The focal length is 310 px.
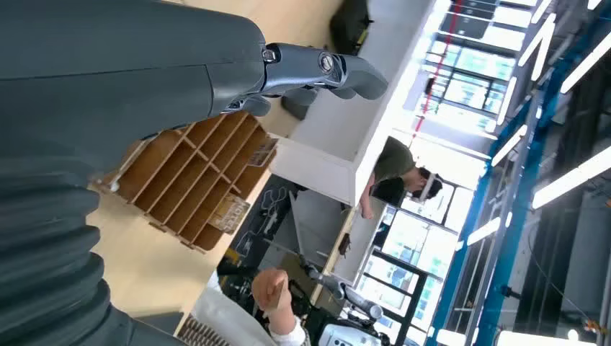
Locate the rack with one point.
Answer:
(194, 180)

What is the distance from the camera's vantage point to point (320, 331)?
1894mm

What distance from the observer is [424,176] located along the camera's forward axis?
2.349 metres
